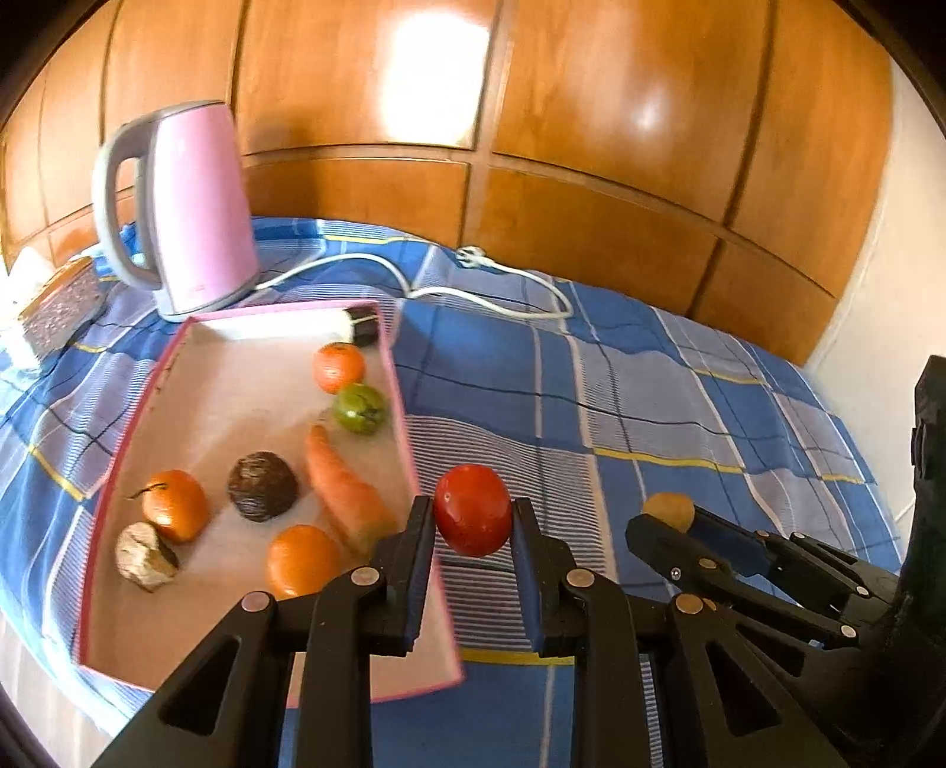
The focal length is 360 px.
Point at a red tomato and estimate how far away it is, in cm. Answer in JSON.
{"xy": [471, 497], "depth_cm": 11.0}
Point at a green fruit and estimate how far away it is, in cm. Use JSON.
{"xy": [359, 406], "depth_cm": 21.0}
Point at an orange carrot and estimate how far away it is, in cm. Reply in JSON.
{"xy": [356, 510], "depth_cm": 15.9}
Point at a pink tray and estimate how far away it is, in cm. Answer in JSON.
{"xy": [231, 390], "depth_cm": 23.3}
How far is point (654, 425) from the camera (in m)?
0.290
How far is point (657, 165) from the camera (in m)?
0.361
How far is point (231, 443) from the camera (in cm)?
20.0
